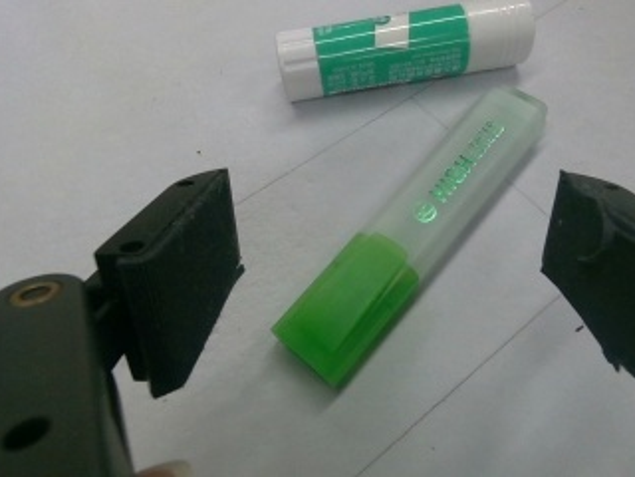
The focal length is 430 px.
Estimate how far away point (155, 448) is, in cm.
11.8
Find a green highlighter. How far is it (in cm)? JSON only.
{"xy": [338, 320], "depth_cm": 11.8}
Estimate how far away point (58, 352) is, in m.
0.056
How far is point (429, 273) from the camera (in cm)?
13.8
